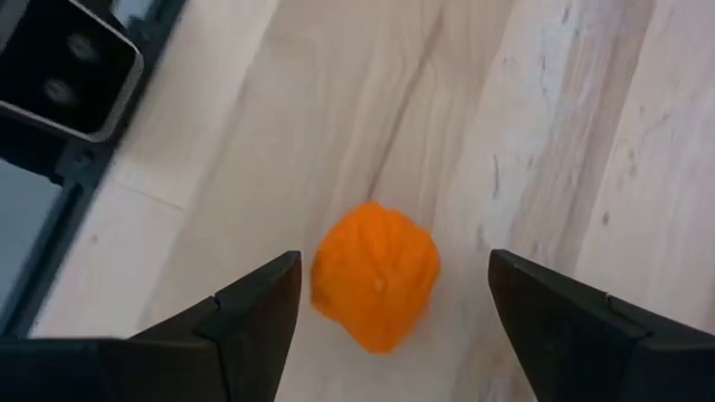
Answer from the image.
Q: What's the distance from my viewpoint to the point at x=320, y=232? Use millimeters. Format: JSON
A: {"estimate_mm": 133}
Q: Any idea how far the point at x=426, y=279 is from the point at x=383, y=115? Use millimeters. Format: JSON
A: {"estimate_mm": 65}
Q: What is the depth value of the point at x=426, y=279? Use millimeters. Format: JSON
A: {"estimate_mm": 102}
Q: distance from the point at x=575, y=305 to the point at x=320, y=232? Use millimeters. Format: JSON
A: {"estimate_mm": 85}
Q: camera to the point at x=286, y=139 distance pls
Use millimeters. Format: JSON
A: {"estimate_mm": 142}
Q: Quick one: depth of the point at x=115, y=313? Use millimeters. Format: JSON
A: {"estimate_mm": 140}
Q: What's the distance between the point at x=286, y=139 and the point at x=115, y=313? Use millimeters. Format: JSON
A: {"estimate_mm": 96}
